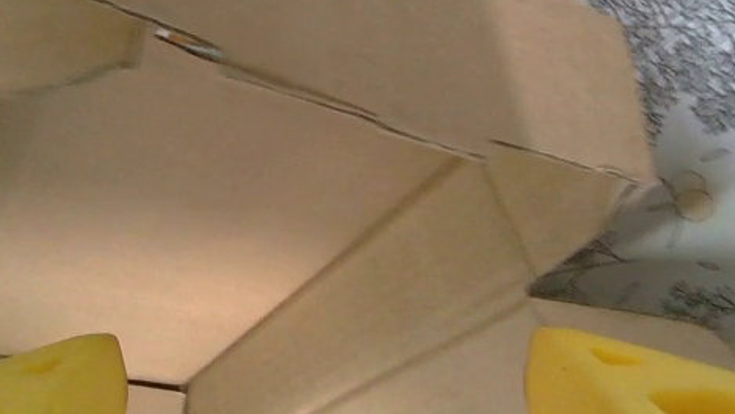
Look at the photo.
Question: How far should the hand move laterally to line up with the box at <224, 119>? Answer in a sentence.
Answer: Relative to the jaws, the side-to-side position of the box at <224, 119> is 2.8 centimeters left.

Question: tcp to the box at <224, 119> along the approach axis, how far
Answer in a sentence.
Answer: Projected onto the approach axis, the distance from the fingertips to the box at <224, 119> comes to 9.8 centimeters.

